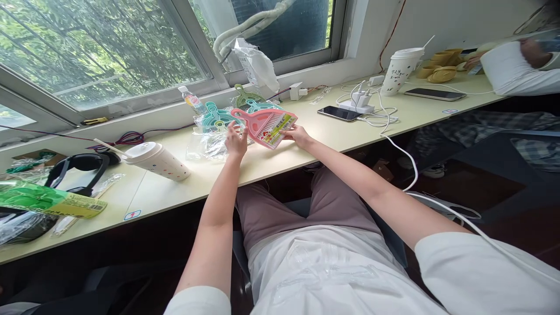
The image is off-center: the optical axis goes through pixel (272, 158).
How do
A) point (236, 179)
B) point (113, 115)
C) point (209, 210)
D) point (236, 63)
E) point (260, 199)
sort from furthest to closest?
1. point (236, 63)
2. point (113, 115)
3. point (260, 199)
4. point (236, 179)
5. point (209, 210)

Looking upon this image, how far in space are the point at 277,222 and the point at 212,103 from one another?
66.4 centimetres

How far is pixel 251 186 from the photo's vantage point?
634mm

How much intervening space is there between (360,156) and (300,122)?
67.3cm

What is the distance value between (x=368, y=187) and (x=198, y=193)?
401mm

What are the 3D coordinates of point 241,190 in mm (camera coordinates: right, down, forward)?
(-140, 189, 624)

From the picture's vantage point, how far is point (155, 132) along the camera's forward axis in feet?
2.495

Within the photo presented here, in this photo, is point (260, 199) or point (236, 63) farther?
point (236, 63)

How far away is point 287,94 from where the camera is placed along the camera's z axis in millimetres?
774

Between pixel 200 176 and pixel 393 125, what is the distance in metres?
0.640

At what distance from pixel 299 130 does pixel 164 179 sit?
0.475 metres

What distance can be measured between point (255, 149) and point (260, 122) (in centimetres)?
12.6

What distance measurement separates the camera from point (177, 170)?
0.395 m

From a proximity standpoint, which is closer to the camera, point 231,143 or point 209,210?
point 209,210

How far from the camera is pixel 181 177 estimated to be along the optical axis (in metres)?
0.415

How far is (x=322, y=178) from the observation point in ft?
1.837

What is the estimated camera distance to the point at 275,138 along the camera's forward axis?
435 mm

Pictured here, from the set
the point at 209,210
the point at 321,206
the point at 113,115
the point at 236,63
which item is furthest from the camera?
the point at 236,63

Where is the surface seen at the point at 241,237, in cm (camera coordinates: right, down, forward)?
(-10.2, 34.9, 46.3)

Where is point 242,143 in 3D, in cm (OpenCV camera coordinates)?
(-8.6, -5.7, 39.9)

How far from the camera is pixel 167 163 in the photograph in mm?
361

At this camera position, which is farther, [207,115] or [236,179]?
[207,115]

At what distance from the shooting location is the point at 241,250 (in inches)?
17.02
